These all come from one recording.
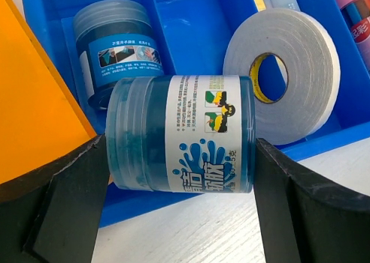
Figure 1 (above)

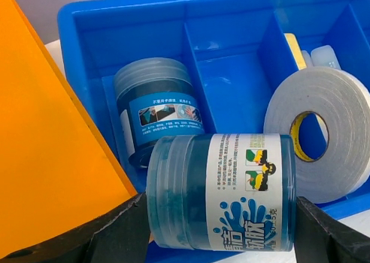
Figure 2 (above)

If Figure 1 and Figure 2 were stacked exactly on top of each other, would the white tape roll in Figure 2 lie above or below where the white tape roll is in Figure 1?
Below.
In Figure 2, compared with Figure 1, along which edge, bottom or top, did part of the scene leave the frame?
Bottom.
